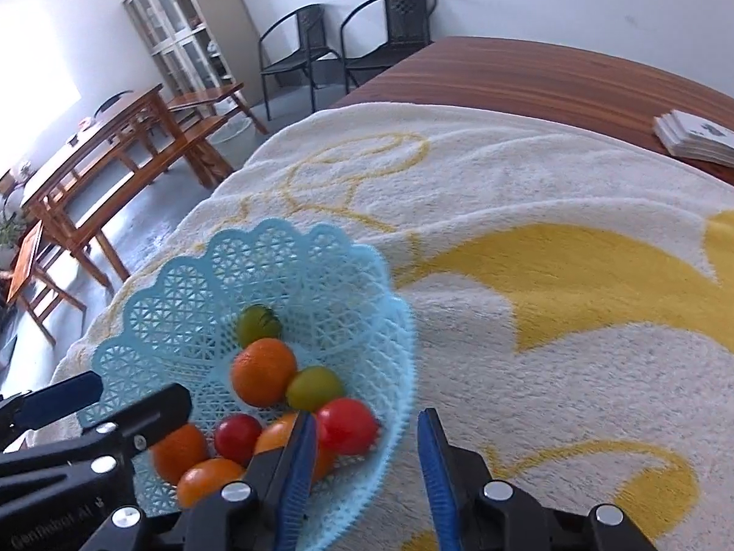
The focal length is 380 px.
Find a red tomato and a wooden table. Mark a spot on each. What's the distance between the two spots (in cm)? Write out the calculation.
Red tomato: pixel (347, 426), depth ≈ 15.0 cm
Wooden table: pixel (523, 74), depth ≈ 40.2 cm
Difference across the image ≈ 44.7 cm
Depth difference = 40.2 − 15.0 = 25.2 cm
Distance = √(difference across the image² + depth difference²) = √(44.7² + 25.2²) = 51.3 cm
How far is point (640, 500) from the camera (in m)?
0.129
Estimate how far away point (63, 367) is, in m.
0.298
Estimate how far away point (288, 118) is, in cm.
233.4
